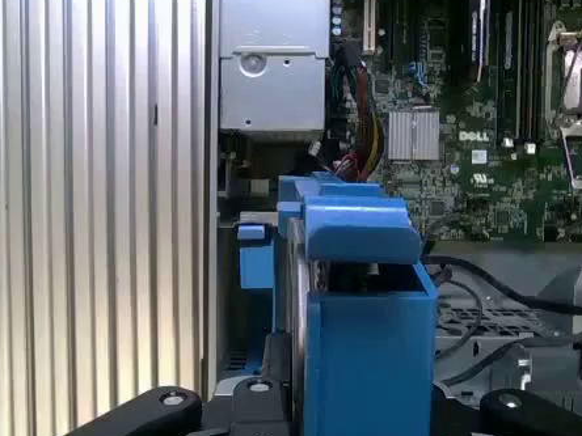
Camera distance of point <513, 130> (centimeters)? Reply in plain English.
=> Point <513, 130> sits about 43.5 cm away.
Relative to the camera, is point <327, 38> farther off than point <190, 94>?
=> no
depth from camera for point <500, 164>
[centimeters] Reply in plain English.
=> Estimated at 45.8 cm.
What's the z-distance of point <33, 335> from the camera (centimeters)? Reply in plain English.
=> It's roughly 48.5 cm from the lens.
